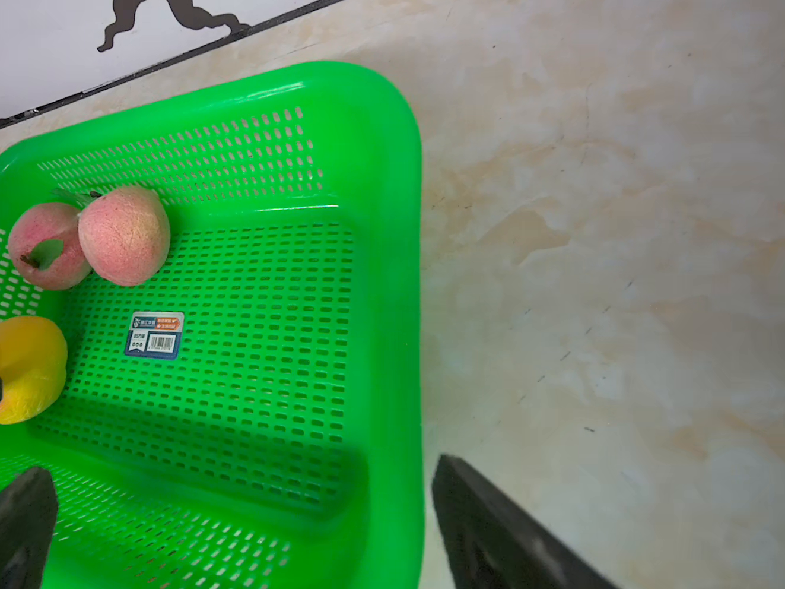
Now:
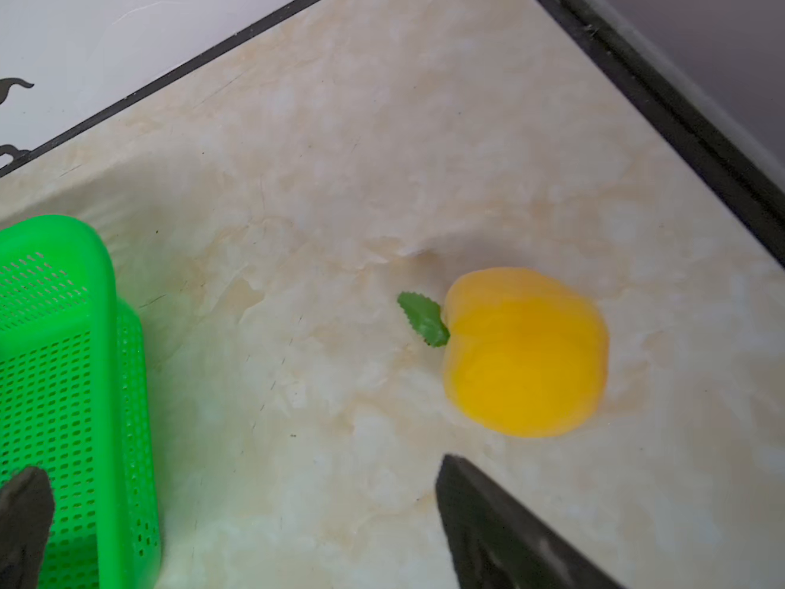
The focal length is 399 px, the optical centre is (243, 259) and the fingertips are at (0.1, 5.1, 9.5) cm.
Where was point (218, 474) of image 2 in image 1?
[456, 435]
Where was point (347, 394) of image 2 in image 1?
[705, 407]
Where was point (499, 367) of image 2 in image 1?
out of view
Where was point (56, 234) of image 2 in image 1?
[334, 87]
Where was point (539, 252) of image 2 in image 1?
out of view
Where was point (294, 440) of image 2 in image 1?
[590, 435]
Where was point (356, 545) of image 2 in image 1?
out of view
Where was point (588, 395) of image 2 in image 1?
out of view
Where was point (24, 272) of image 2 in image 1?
[269, 131]
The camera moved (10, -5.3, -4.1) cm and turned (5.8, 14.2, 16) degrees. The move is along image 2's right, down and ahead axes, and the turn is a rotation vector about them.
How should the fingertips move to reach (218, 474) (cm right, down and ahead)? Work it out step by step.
Match in image 1: (456, 435)
Lens distortion: small
Without the rotation = (456, 435) rotated by (-5.8, -14.2, -16) degrees = (390, 414)
Disparity in x = 390 - 218 = 172 px
Pixels from centre = 390 - 243 = 147 px
Depth = (focal length · move right - pixels from centre · move ahead) / disparity = (399 · 10 - 147 · (-4.1)) / 172 = (3990 - (-602.7)) / 172 = 4592.7 / 172 = 26.7 cm
Right of the camera ≈ -1.7 cm
Down from the camera ≈ 13.4 cm
Offset = (right, down, depth) - fingertips = (-1.7, 13.4, 26.7) - (0.1, 5.1, 9.5) = (-1.8, 8.3, 17.2) cm
Between the fingers? no
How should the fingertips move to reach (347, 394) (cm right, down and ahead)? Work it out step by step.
Match in image 1: (705, 407)
Lens distortion: small
Without the rotation = (705, 407) rotated by (-5.8, -14.2, -16) degrees = (551, 319)
Disparity in x = 551 - 347 = 204 px
Pixels from centre = 551 - 243 = 308 px
Depth = (focal length · move right - pixels from centre · move ahead) / disparity = (399 · 10 - 308 · (-4.1)) / 204 = (3990 - (-1262.8)) / 204 = 5252.8 / 204 = 25.7 cm
Right of the camera ≈ 6.7 cm
Down from the camera ≈ 8.1 cm
Offset = (right, down, depth) - fingertips = (6.7, 8.1, 25.7) - (0.1, 5.1, 9.5) = (6.6, 3.0, 16.2) cm
Between the fingers? no
